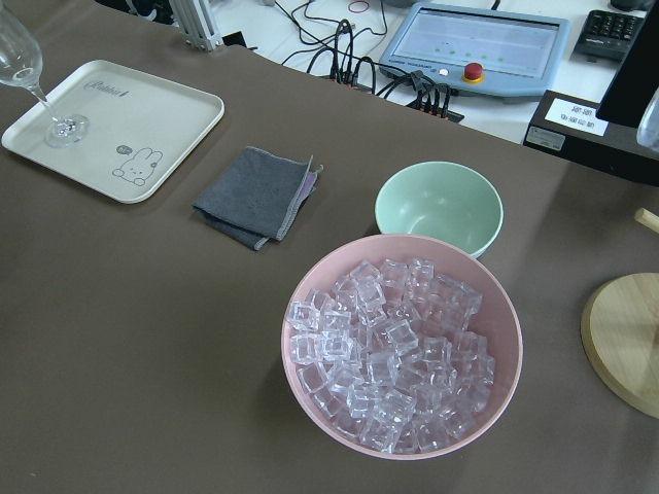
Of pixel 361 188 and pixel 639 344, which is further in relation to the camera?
pixel 361 188

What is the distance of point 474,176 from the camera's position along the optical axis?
1.797 ft

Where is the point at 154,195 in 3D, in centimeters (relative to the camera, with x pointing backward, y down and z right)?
(-64.7, -6.9, -23.9)

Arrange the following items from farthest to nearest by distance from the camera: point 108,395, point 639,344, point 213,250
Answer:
point 213,250, point 108,395, point 639,344

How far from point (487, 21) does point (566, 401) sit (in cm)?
72.7

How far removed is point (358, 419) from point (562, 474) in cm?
19.0

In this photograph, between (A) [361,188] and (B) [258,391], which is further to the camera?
(A) [361,188]

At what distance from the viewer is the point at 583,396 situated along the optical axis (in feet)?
1.475

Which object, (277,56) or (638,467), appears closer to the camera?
(638,467)

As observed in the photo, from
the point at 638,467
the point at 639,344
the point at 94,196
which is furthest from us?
the point at 94,196

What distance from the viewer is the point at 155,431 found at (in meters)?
0.475

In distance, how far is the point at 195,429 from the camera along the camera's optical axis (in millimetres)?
472

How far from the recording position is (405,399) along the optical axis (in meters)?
0.409

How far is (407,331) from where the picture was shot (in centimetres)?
45.2

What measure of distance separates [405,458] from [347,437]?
0.054 m

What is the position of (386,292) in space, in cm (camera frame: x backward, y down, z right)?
(-47.6, 4.7, 5.6)

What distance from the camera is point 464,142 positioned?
0.640m

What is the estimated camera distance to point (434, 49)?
2.842 ft

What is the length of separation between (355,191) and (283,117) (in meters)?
0.180

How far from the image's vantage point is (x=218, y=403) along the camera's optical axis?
19.02 inches

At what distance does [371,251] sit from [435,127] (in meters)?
0.278

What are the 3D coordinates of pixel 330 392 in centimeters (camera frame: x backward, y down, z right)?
(-41.3, 12.8, -0.1)

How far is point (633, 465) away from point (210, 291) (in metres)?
0.451
